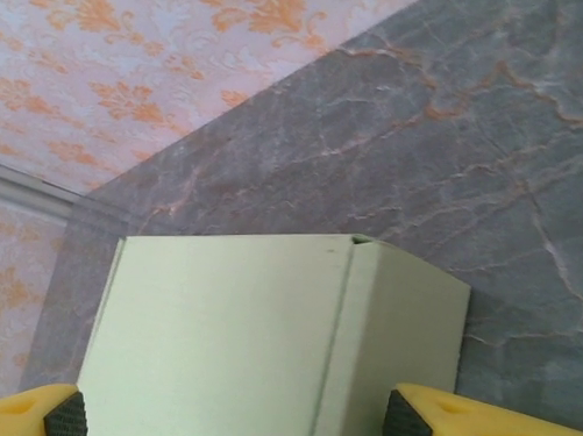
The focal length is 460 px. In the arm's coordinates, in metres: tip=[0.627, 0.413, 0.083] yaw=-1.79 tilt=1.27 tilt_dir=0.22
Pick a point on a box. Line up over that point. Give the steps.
Box: pixel (240, 342)
Spot straight below the gripper: (290, 414)
Error right in the image ≈ -0.016 m
Error up in the image ≈ 0.022 m
Image right, in the arm's axes = (cos(yaw), sin(yaw)) = (cos(-1.79), sin(-1.79)) = (-0.217, -0.976)
Image up, in the arm's axes = (-sin(yaw), cos(yaw)) = (0.976, -0.217)
Move = error right * image right + error up * image up = -0.016 * (-0.217, -0.976) + 0.022 * (0.976, -0.217) = (0.025, 0.011) m
New position = tip + move = (0.627, 0.413) + (0.025, 0.011) = (0.652, 0.424) m
Distance to move = sqrt(0.025^2 + 0.011^2) = 0.027 m
Lined up to begin with (within 0.02 m)? 0.027 >= 0.02, so no
